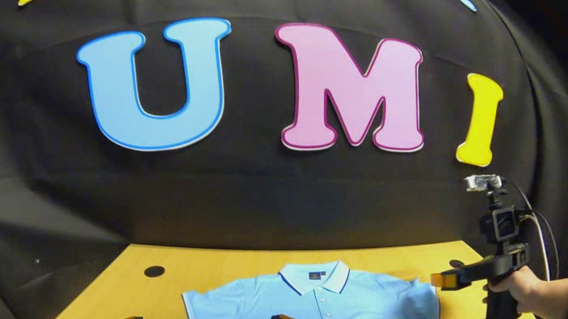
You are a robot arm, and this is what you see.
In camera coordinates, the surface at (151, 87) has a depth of 45 cm.
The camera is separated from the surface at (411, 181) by 62 cm.
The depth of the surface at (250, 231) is 62 cm.
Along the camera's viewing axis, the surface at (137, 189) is 53 cm out.
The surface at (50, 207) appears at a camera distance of 46 cm.
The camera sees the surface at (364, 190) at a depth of 60 cm.
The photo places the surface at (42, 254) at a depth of 43 cm.
